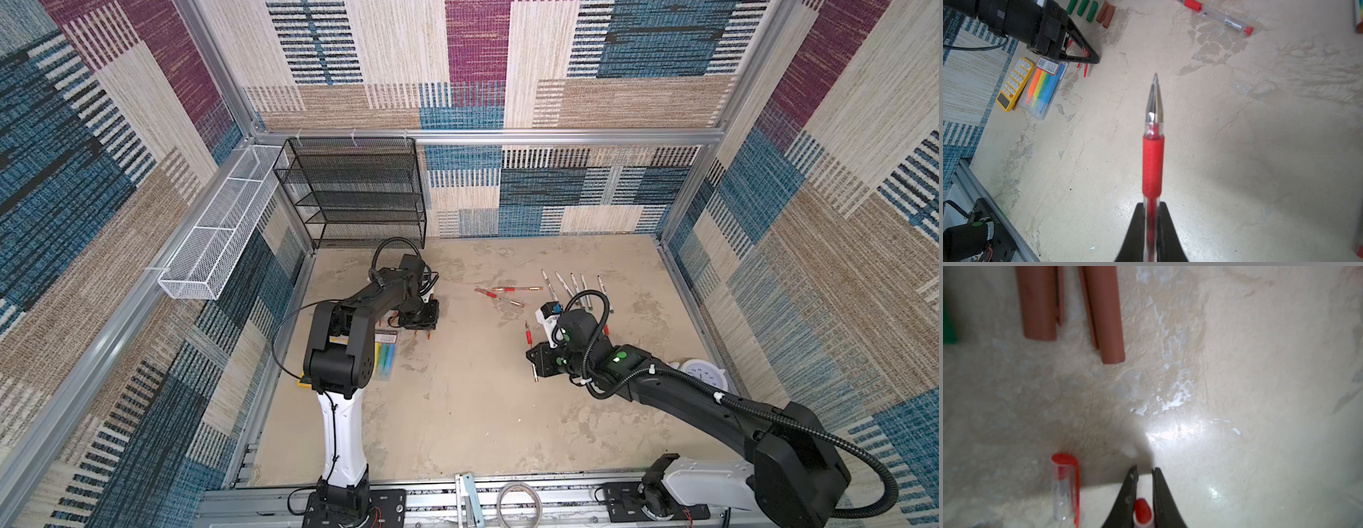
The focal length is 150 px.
is the camera less than 60 cm away from the yellow calculator at <1014, 82>
1) Yes 2) No
1
Estimate the depth separation of pixel <1070, 186> relative to pixel <1233, 171>.
1) 24.0 cm 2) 15.3 cm 3) 9.7 cm 4) 37.6 cm
3
Please report the distance between the lens and pixel <1303, 196>.
1) 14.8 cm 2) 7.6 cm 3) 55.8 cm 4) 28.7 cm
1
What is the true 3D distance from the yellow calculator at <1014, 82> to pixel <1183, 172>?
1) 49.9 cm 2) 23.0 cm
1
From where this photo was taken, how far away is pixel <1122, 58>?
1) 27.9 cm 2) 13.0 cm 3) 2.8 cm 4) 6.1 cm
1
Is pixel <1039, 212> further away from the camera than pixel <1246, 83>?
1) No 2) Yes
2
